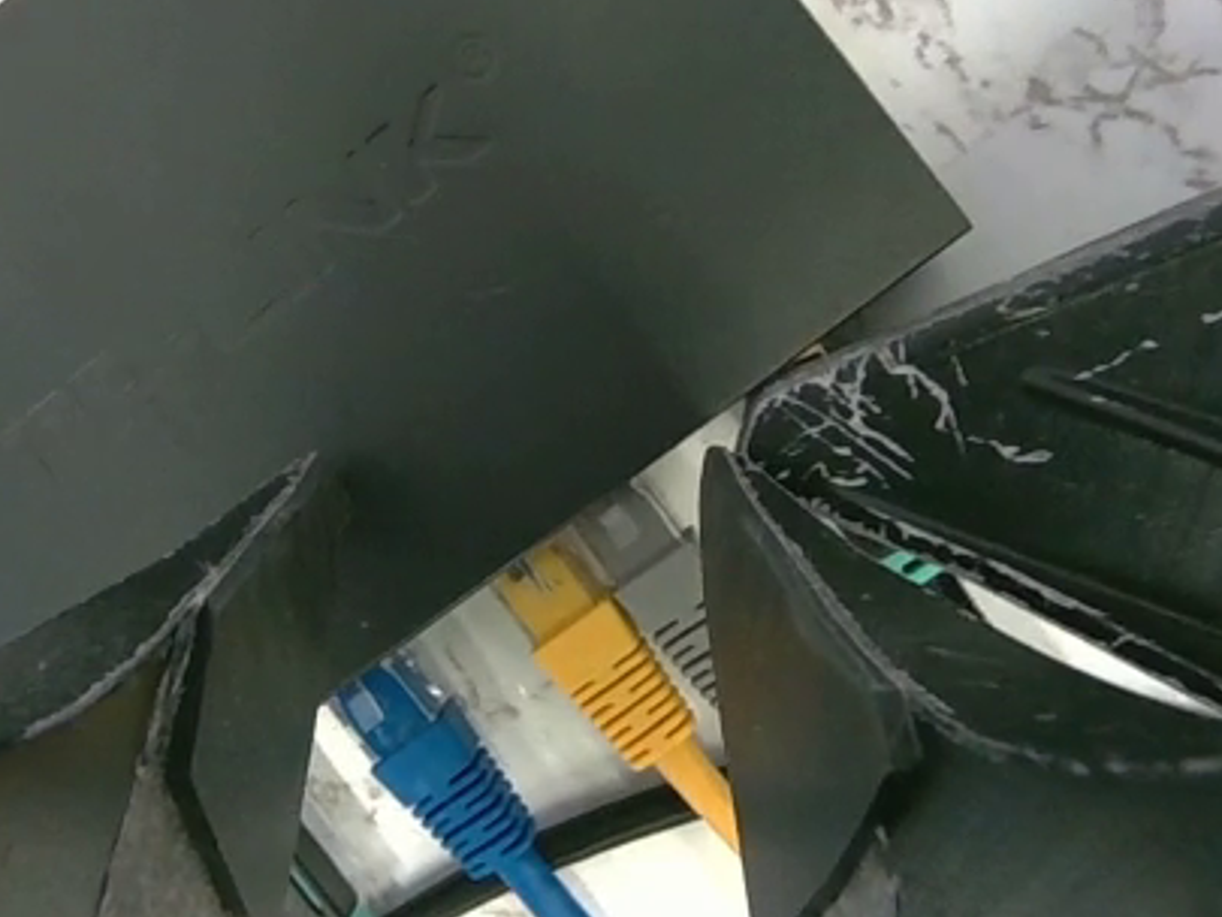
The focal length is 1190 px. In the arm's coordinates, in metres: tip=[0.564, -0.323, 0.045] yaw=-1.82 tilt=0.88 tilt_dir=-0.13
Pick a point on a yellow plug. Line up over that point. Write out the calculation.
Yellow plug: pixel (592, 650)
Spot straight below the gripper: (515, 483)
Gap right in the picture ~ 0.009 m
Gap up in the picture ~ -0.026 m
Picture right, in the arm's axes = (cos(yaw), sin(yaw)) = (cos(-1.82), sin(-1.82)) = (-0.247, -0.969)
Picture up, in the arm's axes = (-sin(yaw), cos(yaw)) = (0.969, -0.247)
Move = gap right * picture right + gap up * picture up = 0.009 * (-0.247, -0.969) + (-0.026) * (0.969, -0.247) = (-0.027, -0.002) m
Target = tip + move = (0.564, -0.323) + (-0.027, -0.002) = (0.537, -0.325) m
Length of the move = sqrt((-0.027)**2 + (-0.002)**2) = 0.027 m
Already lined up (within 0.02 m)? 0.027 >= 0.02, so no
